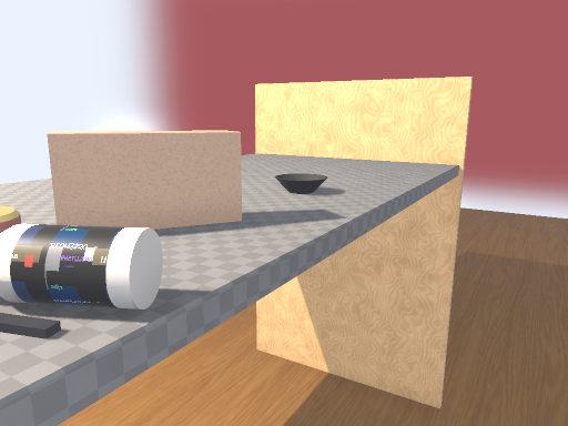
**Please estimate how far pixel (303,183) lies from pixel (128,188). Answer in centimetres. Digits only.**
30.9

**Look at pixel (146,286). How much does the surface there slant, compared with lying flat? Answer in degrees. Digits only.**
90

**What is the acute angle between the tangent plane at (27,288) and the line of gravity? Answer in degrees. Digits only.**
18

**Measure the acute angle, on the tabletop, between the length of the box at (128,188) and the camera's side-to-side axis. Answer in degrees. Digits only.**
25

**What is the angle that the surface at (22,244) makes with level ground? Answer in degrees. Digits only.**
44

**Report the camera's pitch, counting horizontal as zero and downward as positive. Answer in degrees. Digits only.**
12

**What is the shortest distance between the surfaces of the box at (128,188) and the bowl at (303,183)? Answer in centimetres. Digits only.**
15.4

